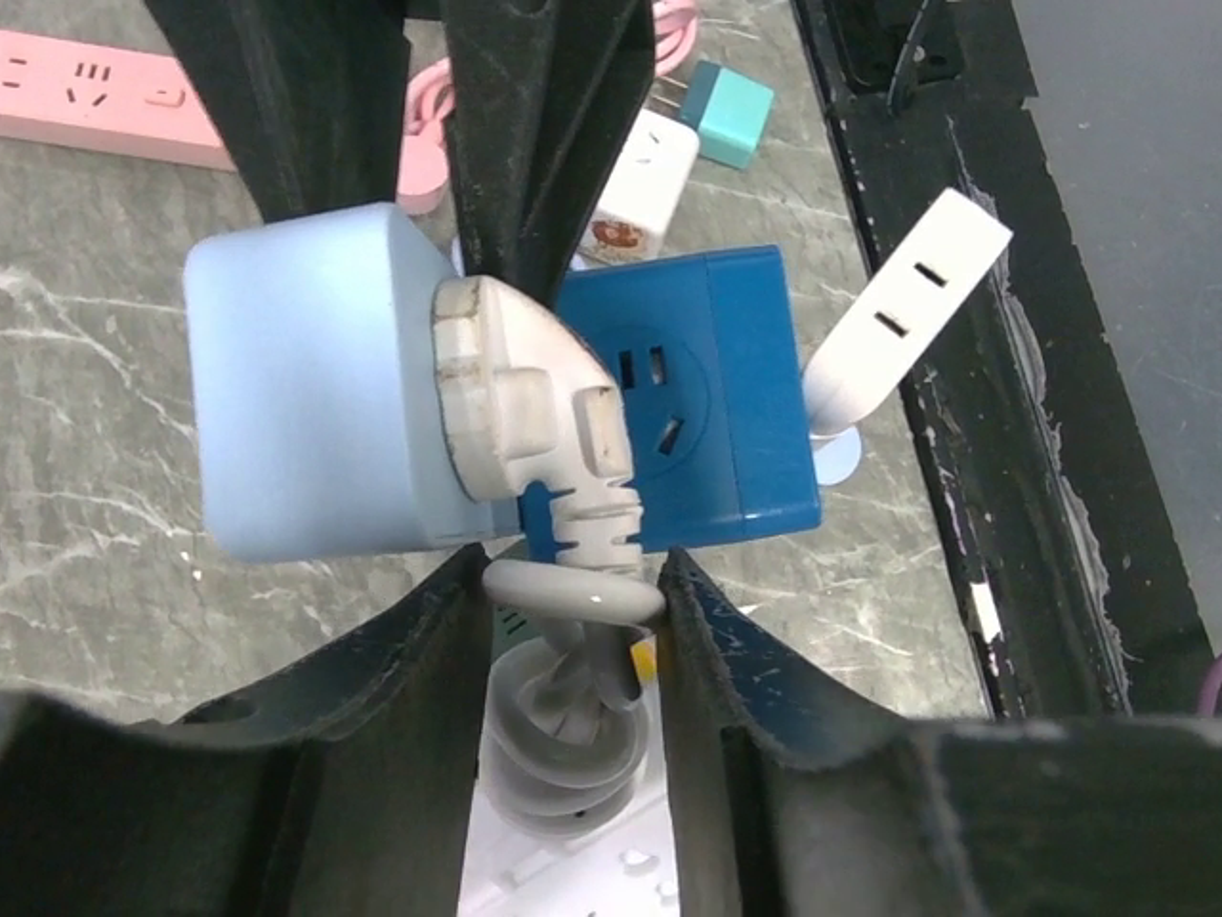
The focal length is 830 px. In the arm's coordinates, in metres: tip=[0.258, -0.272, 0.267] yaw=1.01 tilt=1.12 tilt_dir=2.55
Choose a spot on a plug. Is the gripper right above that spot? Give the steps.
Plug: pixel (524, 405)
Where the gripper would land: (575, 560)
Error right in the image: about -0.009 m
Error up in the image: about 0.016 m
Image right, in the arm's axes = (cos(yaw), sin(yaw)) = (cos(1.01), sin(1.01)) = (0.532, 0.847)
Image up, in the arm's axes = (-sin(yaw), cos(yaw)) = (-0.847, 0.532)
Move = error right * image right + error up * image up = -0.009 * (0.532, 0.847) + 0.016 * (-0.847, 0.532) = (-0.018, 0.001) m
New position = tip + move = (0.258, -0.272) + (-0.018, 0.001) = (0.240, -0.271) m
Distance to move = sqrt((-0.018)^2 + 0.001^2) = 0.018 m
Lined up (within 0.02 m)? 0.018 < 0.02, so yes
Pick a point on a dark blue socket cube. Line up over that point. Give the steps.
Dark blue socket cube: pixel (699, 402)
Where the gripper would land: (575, 560)
Error right in the image: about 0.024 m
Error up in the image: about 0.032 m
Image right, in the arm's axes = (cos(yaw), sin(yaw)) = (cos(1.01), sin(1.01)) = (0.532, 0.847)
Image up, in the arm's axes = (-sin(yaw), cos(yaw)) = (-0.847, 0.532)
Move = error right * image right + error up * image up = 0.024 * (0.532, 0.847) + 0.032 * (-0.847, 0.532) = (-0.014, 0.037) m
New position = tip + move = (0.258, -0.272) + (-0.014, 0.037) = (0.244, -0.235) m
Distance to move = sqrt((-0.014)^2 + 0.037^2) = 0.040 m
Lined up to begin with (within 0.02 m)? 0.040 >= 0.02, so no
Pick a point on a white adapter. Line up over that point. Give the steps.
White adapter: pixel (642, 182)
Where the gripper would land: (575, 560)
Error right in the image: about 0.033 m
Error up in the image: about 0.198 m
Image right, in the arm's axes = (cos(yaw), sin(yaw)) = (cos(1.01), sin(1.01)) = (0.532, 0.847)
Image up, in the arm's axes = (-sin(yaw), cos(yaw)) = (-0.847, 0.532)
Move = error right * image right + error up * image up = 0.033 * (0.532, 0.847) + 0.198 * (-0.847, 0.532) = (-0.150, 0.133) m
New position = tip + move = (0.258, -0.272) + (-0.150, 0.133) = (0.108, -0.139) m
Distance to move = sqrt((-0.150)^2 + 0.133^2) = 0.200 m
Lined up to begin with (within 0.02 m)? 0.200 >= 0.02, so no
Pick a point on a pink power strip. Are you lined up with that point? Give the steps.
Pink power strip: pixel (12, 86)
Where the gripper would land: (575, 560)
Error right in the image: about -0.268 m
Error up in the image: about 0.245 m
Image right, in the arm's axes = (cos(yaw), sin(yaw)) = (cos(1.01), sin(1.01)) = (0.532, 0.847)
Image up, in the arm's axes = (-sin(yaw), cos(yaw)) = (-0.847, 0.532)
Move = error right * image right + error up * image up = -0.268 * (0.532, 0.847) + 0.245 * (-0.847, 0.532) = (-0.350, -0.097) m
New position = tip + move = (0.258, -0.272) + (-0.350, -0.097) = (-0.092, -0.369) m
Distance to move = sqrt((-0.350)^2 + (-0.097)^2) = 0.363 m
Lined up (within 0.02 m)? 0.363 >= 0.02, so no
